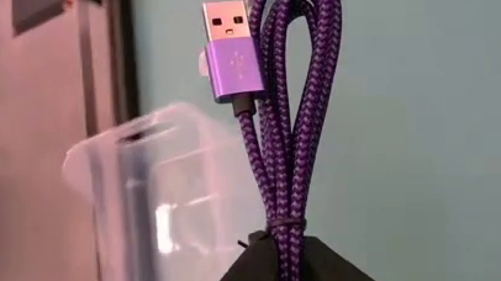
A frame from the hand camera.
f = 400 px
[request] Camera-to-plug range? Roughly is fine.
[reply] Around 105 mm.
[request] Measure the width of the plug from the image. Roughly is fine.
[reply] Around 12 mm.
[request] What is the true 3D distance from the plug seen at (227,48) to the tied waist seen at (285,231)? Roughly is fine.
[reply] Around 50 mm.
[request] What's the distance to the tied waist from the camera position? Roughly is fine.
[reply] Around 97 mm.
